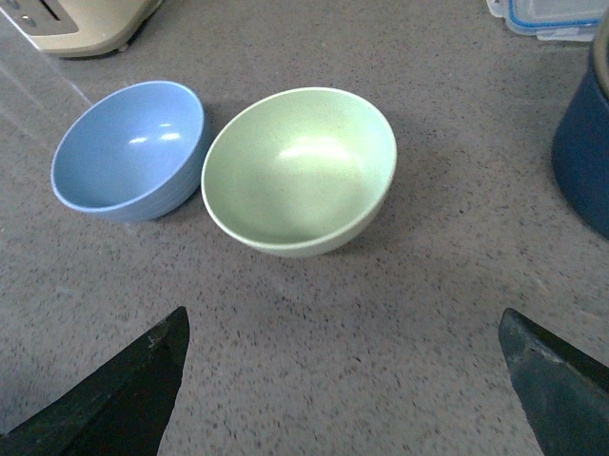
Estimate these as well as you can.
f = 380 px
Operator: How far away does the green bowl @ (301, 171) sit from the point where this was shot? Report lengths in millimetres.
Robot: 304 millimetres.
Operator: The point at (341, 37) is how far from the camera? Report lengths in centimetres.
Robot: 38.8 centimetres.
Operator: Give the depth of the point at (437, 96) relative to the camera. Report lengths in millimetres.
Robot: 323 millimetres.
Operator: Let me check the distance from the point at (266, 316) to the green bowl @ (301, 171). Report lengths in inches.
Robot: 4.6 inches.
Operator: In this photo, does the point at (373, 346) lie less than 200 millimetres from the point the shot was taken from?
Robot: No.
